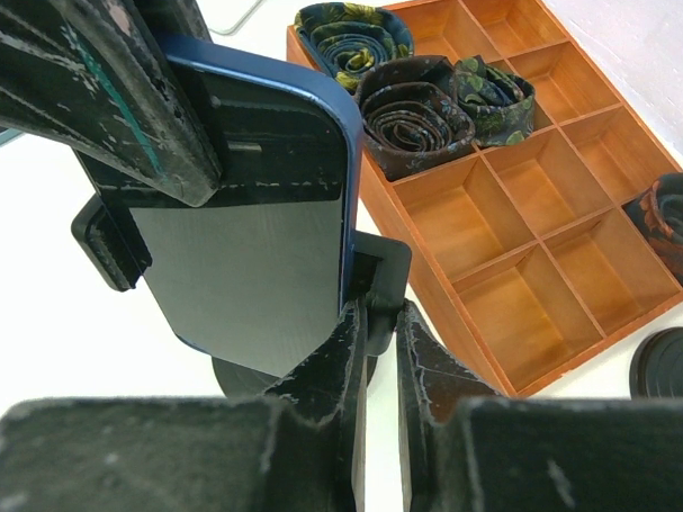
Q1. Determine whether the spot at pixel (282, 52) or the spot at pixel (342, 334) is closer to the camera.
A1. The spot at pixel (342, 334) is nearer.

Q2. How far into the scene is the spot at pixel (217, 158), counting from the camera in mm?
A2. I'd estimate 110 millimetres.

Q3. Is distance camera to the spot at pixel (208, 195) smaller than 240 millimetres? True or false?
A3. True

Q4. I need to know which of the spot at pixel (439, 52) and the spot at pixel (288, 496) is farther from the camera.
A4. Farther: the spot at pixel (439, 52)

Q5. distance camera the spot at pixel (200, 301)
(in mm)
A5. Close to 174 millimetres.

Q6. Could you work out the distance between the spot at pixel (282, 52) and the spot at pixel (217, 158) in mm?
A6. Roughly 392 millimetres.

